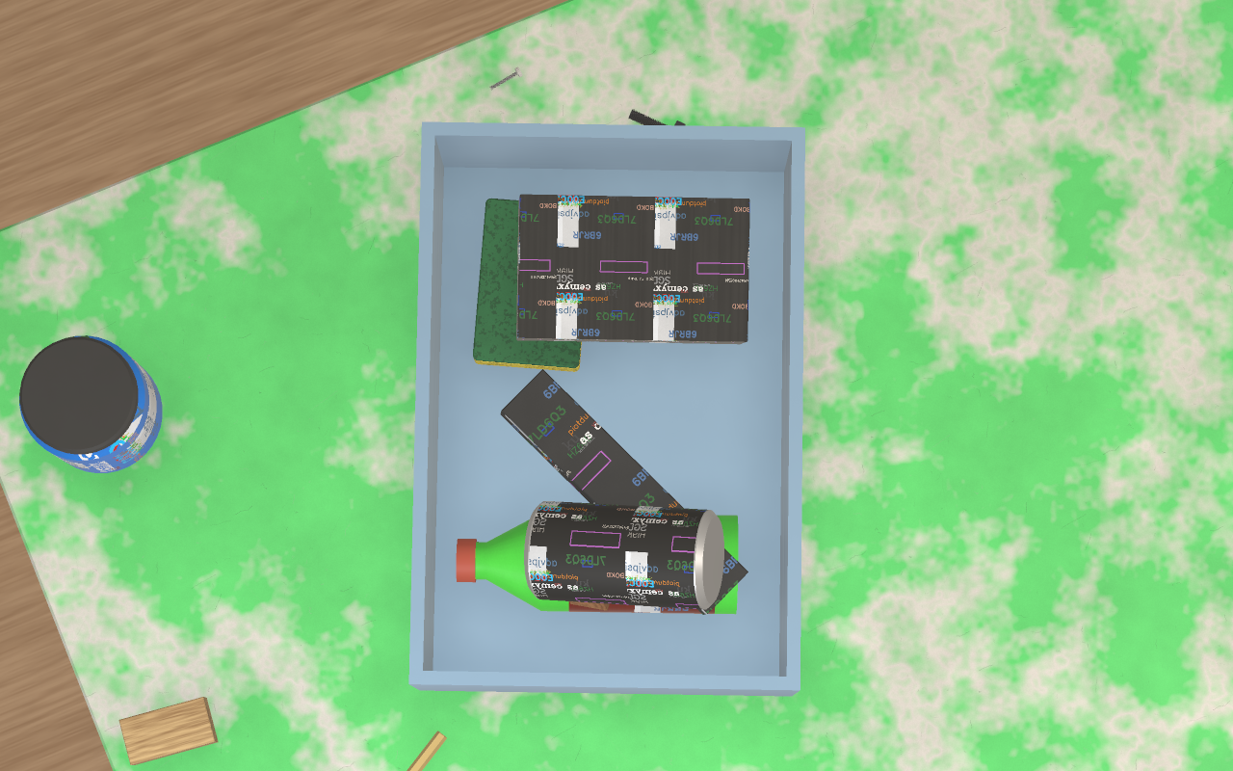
How much is the distance from the block at pixel [168, 731] to the box at pixel [633, 269]? I need it in feet.
~1.5 feet
From the camera, how far is pixel [354, 586]? I need it in feet.
~8.0 feet
Could you estimate how far the box at pixel [633, 269] is from the camera? I need it in feet.
~7.7 feet
Give me the depth of the jar at pixel [91, 404]. I need it in feet.
~7.6 feet
What depth does the camera see the can at pixel [624, 554] at? I need it in feet.
~7.4 feet
